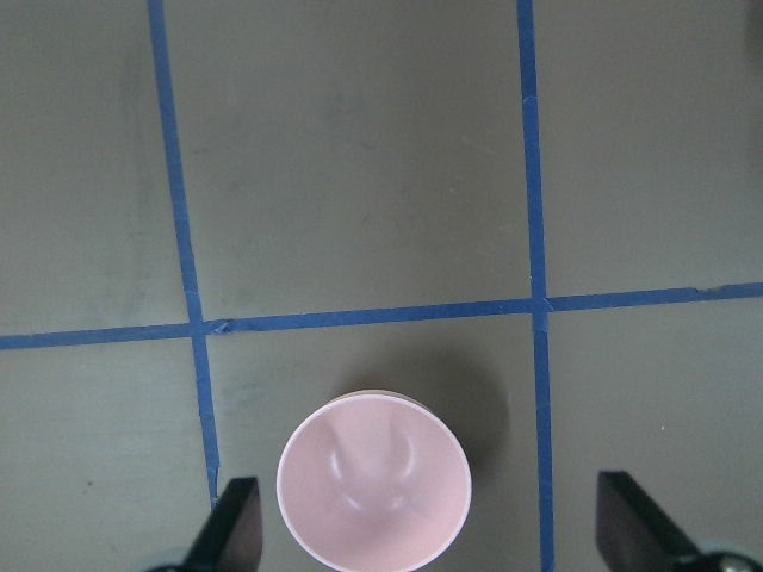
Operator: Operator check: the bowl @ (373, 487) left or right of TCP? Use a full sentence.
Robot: Relative to the end effector, the bowl @ (373, 487) falls on the left.
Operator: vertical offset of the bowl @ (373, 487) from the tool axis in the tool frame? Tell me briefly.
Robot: Move 0.11 metres down.
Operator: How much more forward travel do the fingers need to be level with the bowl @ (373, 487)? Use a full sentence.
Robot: For the fingertips to be even with the bowl @ (373, 487), the arm must advance 0.22 metres.
